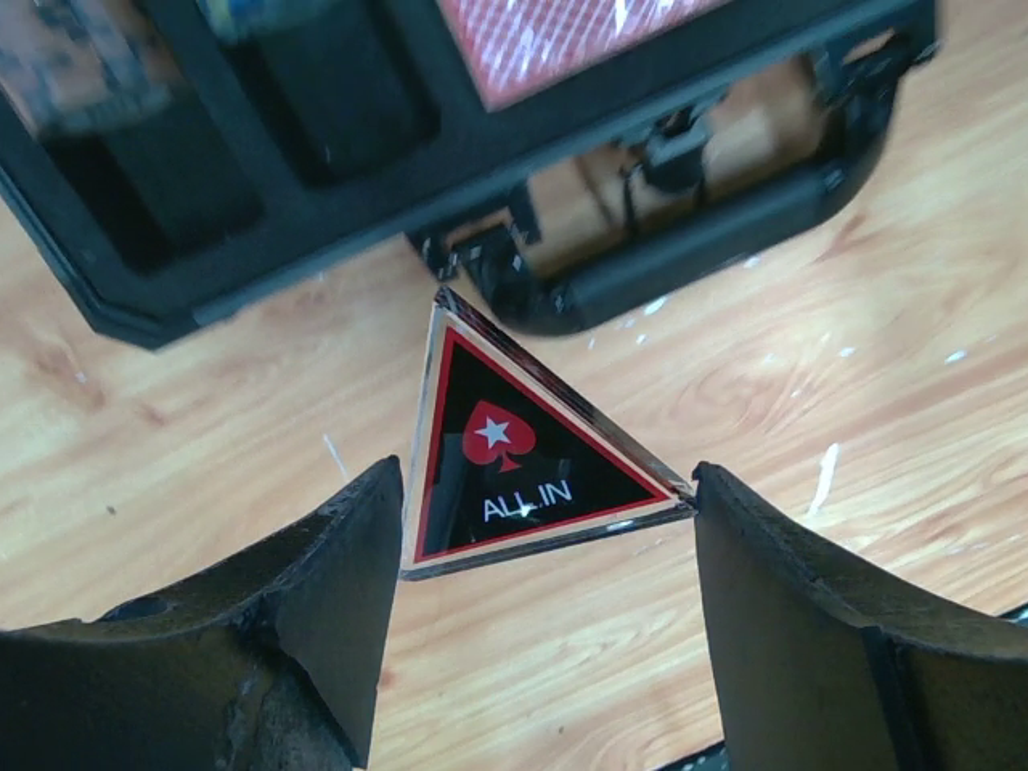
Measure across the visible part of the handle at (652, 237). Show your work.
Physical size: about 13.3 cm
Opposite edges: (487, 300), (880, 152)
Size in the image = sqrt((880 - 487)^2 + (300 - 152)^2) = 420 px
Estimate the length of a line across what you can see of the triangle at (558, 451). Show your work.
Physical size: about 5.1 cm
Opposite edges: (418, 432), (667, 467)
Size in the image = sqrt((667 - 418)^2 + (467 - 432)^2) = 251 px
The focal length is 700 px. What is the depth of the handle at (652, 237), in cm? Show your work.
Depth = focal length * physical size / size in the image = 700 * 13.3 / 420 = 22.2 cm
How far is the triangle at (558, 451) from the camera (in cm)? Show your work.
Depth = focal length * physical size / size in the image = 700 * 5.1 / 251 = 14.2 cm
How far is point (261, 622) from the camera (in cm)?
7.1
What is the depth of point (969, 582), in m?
0.32
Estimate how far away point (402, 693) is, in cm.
30.2
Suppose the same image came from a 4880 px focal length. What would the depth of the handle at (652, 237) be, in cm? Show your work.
Depth = focal length * physical size / size in the image = 4880 * 13.3 / 420 = 154.5 cm
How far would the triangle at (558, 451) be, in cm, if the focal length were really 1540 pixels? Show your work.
Depth = focal length * physical size / size in the image = 1540 * 5.1 / 251 = 31.3 cm
